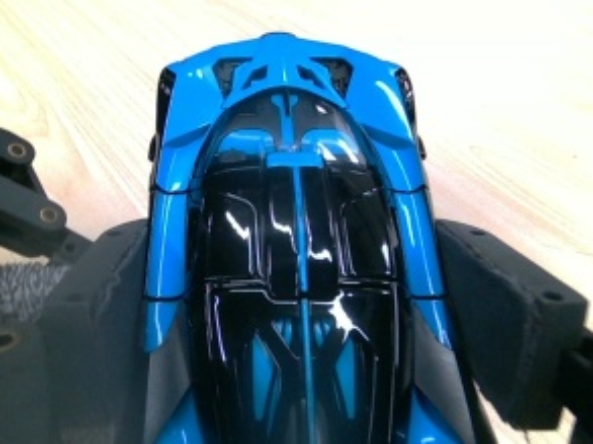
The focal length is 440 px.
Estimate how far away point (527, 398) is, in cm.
6.8
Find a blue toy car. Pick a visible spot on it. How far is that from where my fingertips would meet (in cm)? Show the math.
Where the fingertips would meet: at (284, 256), depth ≈ 11.2 cm
Blue toy car: at (294, 272), depth ≈ 7.7 cm
Ahead = object depth - fingertip depth = 7.7 - 11.2 = -3.5 cm
Right of the fingertips ≈ -0.1 cm
Down from the fingertips ≈ 0.0 cm
Total distance = √(ahead² + right² + down²) = √((-3.5)² + (-0.1)² + 0.0²) = 3.5 cm
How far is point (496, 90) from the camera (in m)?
0.251
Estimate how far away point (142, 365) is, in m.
0.076
